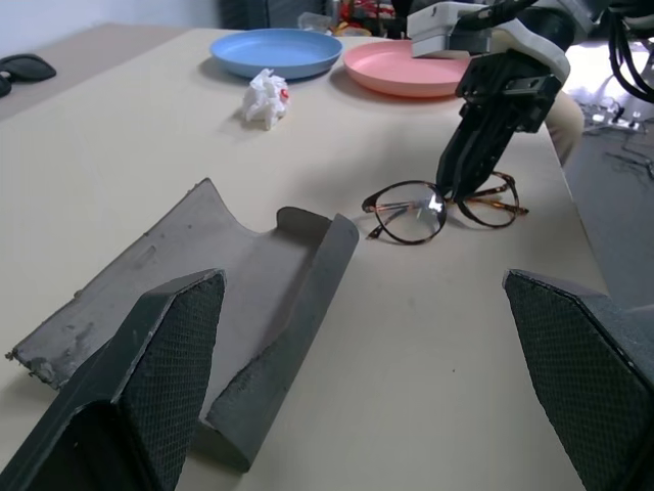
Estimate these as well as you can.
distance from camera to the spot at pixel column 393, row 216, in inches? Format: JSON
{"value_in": 11.9}
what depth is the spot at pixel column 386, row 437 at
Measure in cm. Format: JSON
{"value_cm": 17.8}
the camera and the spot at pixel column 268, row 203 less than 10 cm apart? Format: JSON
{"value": false}
